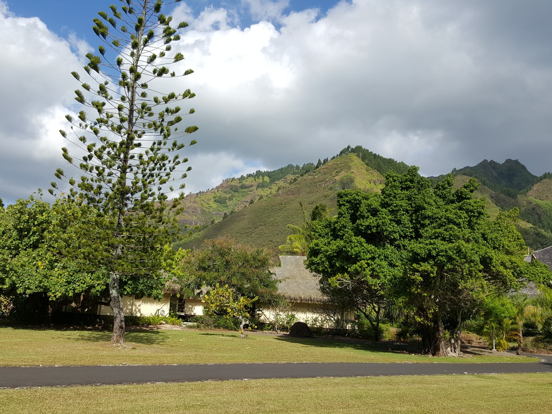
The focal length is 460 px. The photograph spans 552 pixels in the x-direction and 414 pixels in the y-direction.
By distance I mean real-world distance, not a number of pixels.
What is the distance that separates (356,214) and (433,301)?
4298 mm

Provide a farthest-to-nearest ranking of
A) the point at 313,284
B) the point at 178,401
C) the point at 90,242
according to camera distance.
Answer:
the point at 313,284 > the point at 90,242 > the point at 178,401

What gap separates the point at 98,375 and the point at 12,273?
1157 cm

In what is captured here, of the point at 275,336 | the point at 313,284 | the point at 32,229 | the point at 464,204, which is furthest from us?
the point at 313,284

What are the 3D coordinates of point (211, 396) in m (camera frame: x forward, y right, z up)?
(7.33, -1.03, -3.00)

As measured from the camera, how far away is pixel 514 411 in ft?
24.0

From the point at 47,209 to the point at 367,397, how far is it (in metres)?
17.3

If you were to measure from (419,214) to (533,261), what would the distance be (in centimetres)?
487

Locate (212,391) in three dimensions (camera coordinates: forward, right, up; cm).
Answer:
(778, -107, -310)

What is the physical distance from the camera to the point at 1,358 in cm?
1016

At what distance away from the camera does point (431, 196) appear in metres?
16.9

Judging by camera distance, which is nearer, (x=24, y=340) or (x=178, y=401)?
(x=178, y=401)

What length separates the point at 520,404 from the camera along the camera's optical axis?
26.2ft

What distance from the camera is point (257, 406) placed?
6679mm

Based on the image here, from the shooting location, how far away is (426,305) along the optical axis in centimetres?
1584

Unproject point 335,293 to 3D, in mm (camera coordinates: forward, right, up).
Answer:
(18782, 2415, -3510)

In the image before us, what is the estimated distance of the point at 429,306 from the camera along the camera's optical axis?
51.8 ft

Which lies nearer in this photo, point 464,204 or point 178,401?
point 178,401

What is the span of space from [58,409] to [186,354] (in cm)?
748

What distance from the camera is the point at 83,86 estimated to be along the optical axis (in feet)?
45.9

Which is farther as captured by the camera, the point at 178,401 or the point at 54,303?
the point at 54,303

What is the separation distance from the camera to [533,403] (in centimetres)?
810

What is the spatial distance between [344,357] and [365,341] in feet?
32.1
